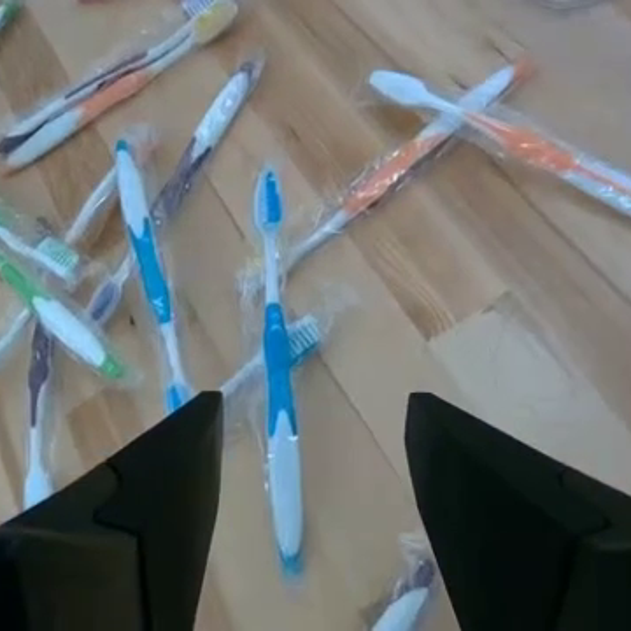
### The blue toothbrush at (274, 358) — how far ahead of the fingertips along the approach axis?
14.0 cm

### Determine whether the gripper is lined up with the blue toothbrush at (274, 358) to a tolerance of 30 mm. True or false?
false

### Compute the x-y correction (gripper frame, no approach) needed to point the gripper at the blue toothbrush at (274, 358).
0.5 cm to the left / 5.3 cm down

